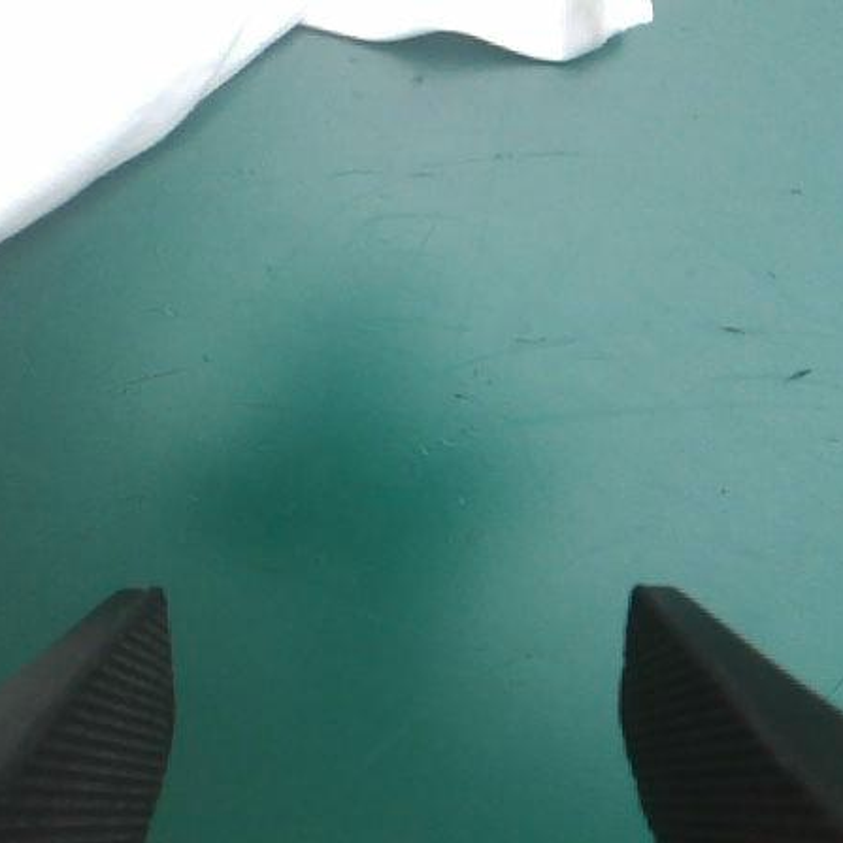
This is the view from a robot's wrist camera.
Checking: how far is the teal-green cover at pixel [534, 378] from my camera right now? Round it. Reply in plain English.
Roughly 9 inches.
